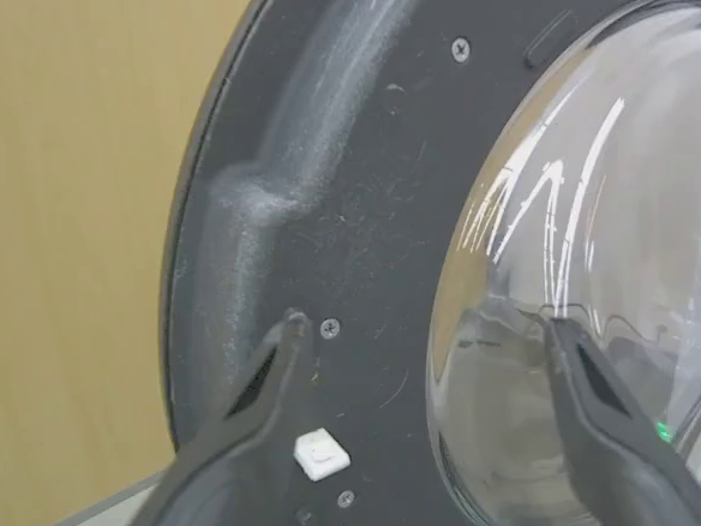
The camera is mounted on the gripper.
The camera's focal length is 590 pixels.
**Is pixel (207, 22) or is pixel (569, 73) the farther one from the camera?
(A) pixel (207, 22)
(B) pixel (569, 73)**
(A)

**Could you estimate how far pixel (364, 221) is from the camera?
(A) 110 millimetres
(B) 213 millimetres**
(B)

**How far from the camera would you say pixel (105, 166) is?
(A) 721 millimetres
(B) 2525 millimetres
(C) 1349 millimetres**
(A)

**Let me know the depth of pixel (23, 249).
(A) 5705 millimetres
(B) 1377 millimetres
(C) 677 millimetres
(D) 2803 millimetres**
(C)

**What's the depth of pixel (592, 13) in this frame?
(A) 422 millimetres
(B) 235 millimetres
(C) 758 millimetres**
(B)

